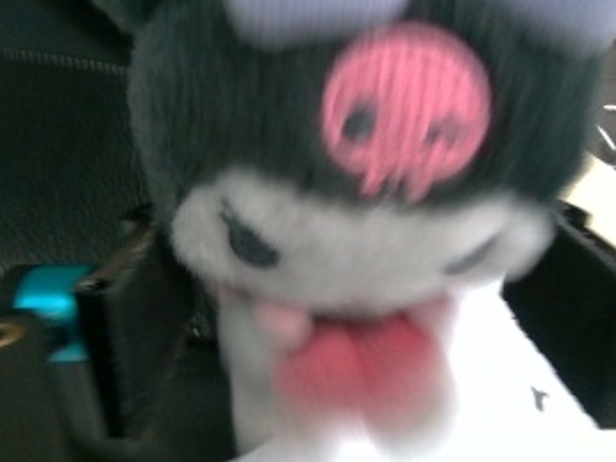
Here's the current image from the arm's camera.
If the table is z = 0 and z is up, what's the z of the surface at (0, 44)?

Around 0.0 inches.

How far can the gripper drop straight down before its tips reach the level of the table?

Around 2.7 inches.

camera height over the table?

Around 6.7 inches.

